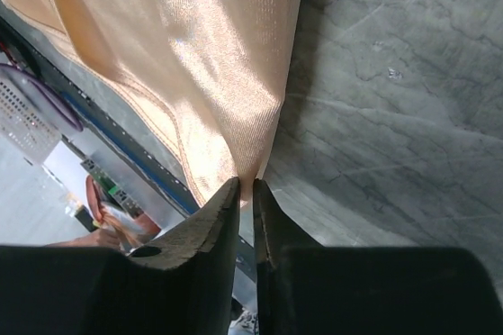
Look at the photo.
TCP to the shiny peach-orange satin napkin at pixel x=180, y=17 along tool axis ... 3.3 cm
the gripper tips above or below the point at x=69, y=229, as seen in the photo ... Above
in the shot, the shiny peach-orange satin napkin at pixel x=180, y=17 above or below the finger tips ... Above
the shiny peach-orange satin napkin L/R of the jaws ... Left
